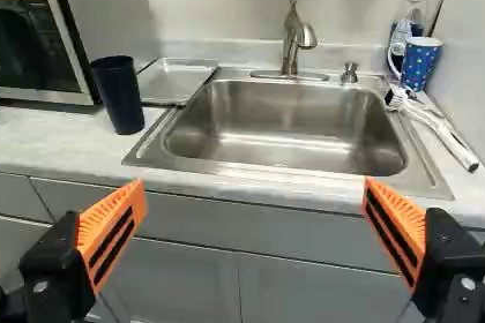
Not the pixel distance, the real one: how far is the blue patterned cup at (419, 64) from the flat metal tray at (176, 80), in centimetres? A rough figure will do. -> Approx. 69 centimetres.
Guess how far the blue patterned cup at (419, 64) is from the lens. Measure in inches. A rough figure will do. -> Approx. 28 inches.
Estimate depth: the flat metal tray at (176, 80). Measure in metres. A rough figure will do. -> Approx. 0.85 metres.
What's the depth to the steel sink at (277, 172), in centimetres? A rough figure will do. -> Approx. 52 centimetres.
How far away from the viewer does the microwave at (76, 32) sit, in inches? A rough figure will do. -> Approx. 23 inches.
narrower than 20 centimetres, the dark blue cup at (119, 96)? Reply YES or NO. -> YES.
